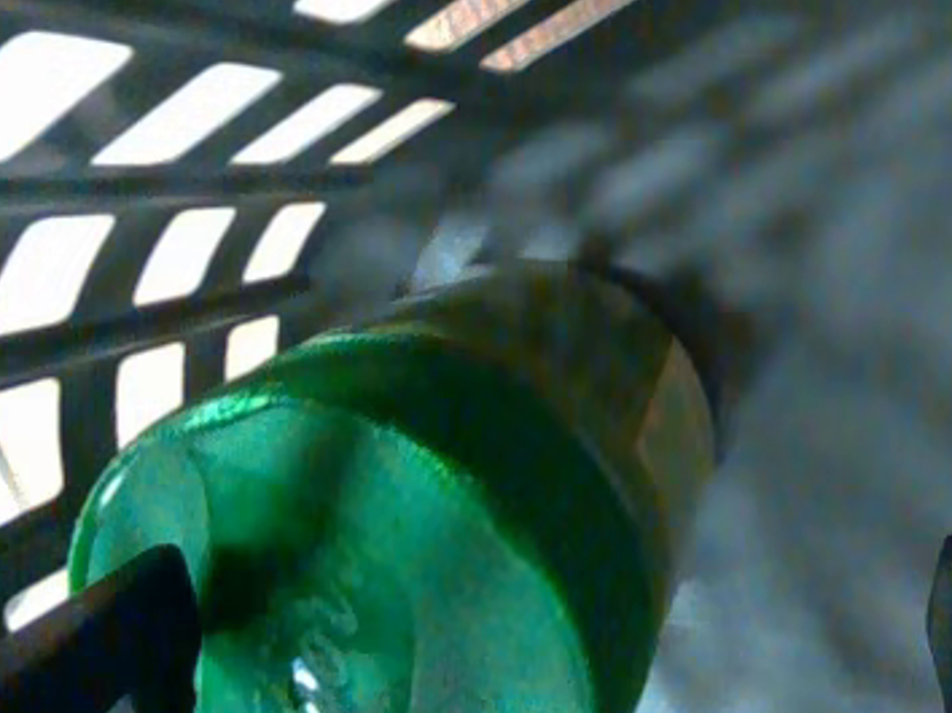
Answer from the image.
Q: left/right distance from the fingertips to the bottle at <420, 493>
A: 13 mm to the left.
